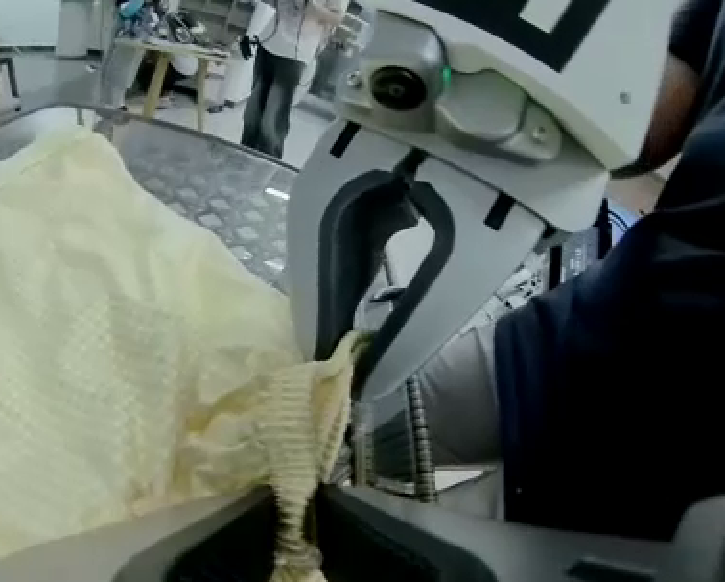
Q1. what is distance of the point at <204, 196> to the camera
A1. 0.308 meters.

Q2. Determine the distance from the point at <18, 348> to the ribbed waistband at <302, 427>.
A2. 0.154 meters.

Q3. i need the depth for the point at <192, 208>
A3. 0.282 meters.

Q4. So is the ribbed waistband at <302, 427> further from the camera than 0.049 meters, would you say? True or false?
A4. True.

Q5. Is the separation between the point at <18, 348> and the camera under 0.032 meters? True or false?
A5. False.

Q6. What depth does the camera see the point at <445, 210> at?
A6. 0.108 meters.

